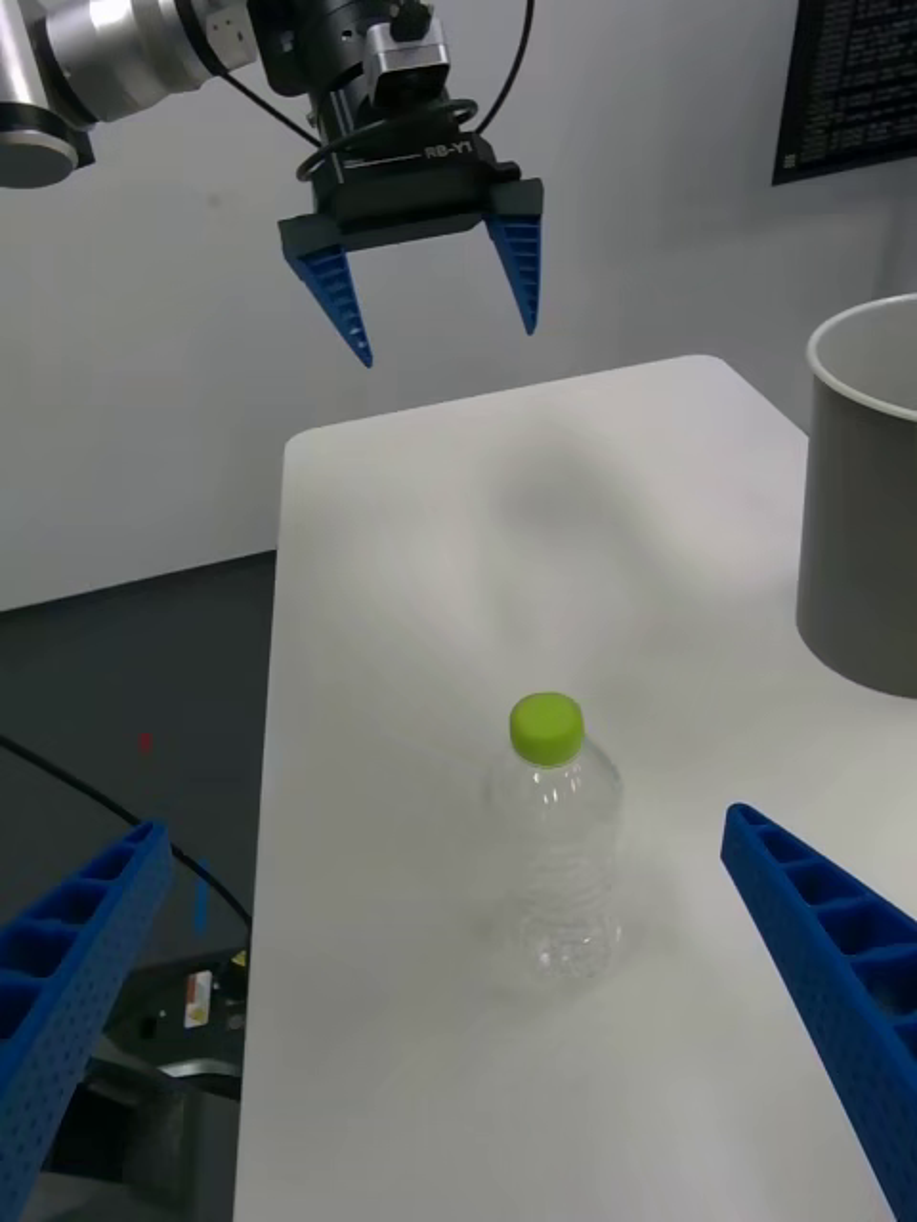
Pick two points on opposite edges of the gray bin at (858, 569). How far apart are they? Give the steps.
Actual size ≈ 26.6 cm
Edges: (856, 308), (856, 680)
Size in the image = 680 - 308 = 372 px
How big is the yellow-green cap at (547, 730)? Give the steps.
Actual size ≈ 3.1 cm
Edges: (547, 694), (547, 766)
Size in the image = 766 - 694 = 72 px
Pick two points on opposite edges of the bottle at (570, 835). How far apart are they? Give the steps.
Actual size ≈ 5.2 cm
Edges: (507, 835), (618, 835)
Size in the image = 618 - 507 = 111 px
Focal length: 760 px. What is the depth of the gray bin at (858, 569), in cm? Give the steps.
Depth = focal length × actual size / size in the image = 760 × 26.6 / 372 = 54.3 cm
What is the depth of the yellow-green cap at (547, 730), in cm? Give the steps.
Depth = focal length × actual size / size in the image = 760 × 3.1 / 72 = 32.7 cm
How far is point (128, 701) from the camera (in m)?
1.769
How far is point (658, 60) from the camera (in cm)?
152.7
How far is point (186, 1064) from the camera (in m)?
0.770
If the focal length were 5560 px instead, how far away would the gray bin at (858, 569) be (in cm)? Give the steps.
Depth = focal length × actual size / size in the image = 5560 × 26.6 / 372 = 397.6 cm
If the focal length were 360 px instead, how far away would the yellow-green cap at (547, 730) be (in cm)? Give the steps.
Depth = focal length × actual size / size in the image = 360 × 3.1 / 72 = 15.5 cm
